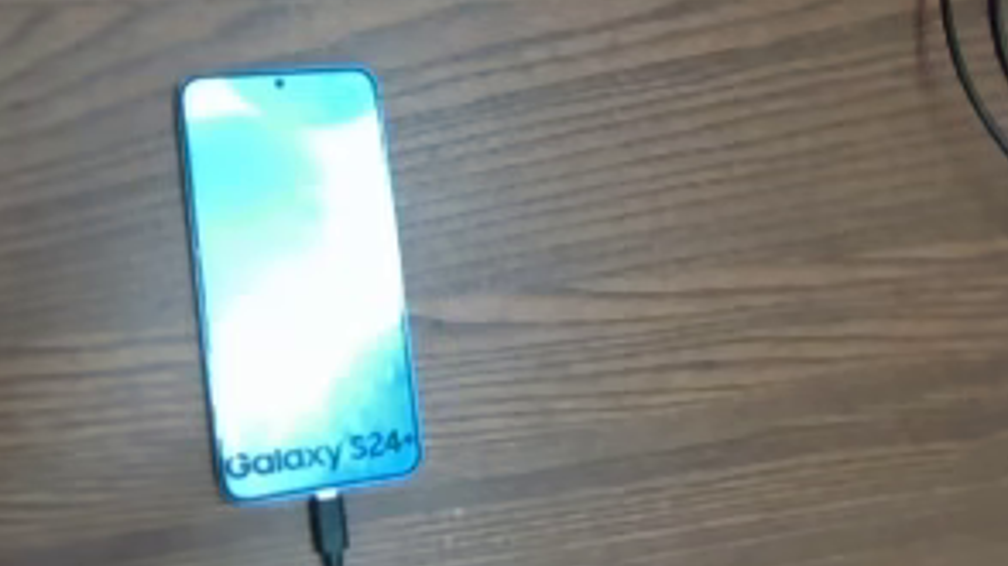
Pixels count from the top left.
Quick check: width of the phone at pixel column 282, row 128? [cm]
Approximately 7.4 cm
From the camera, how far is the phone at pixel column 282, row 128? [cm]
Approximately 41.5 cm
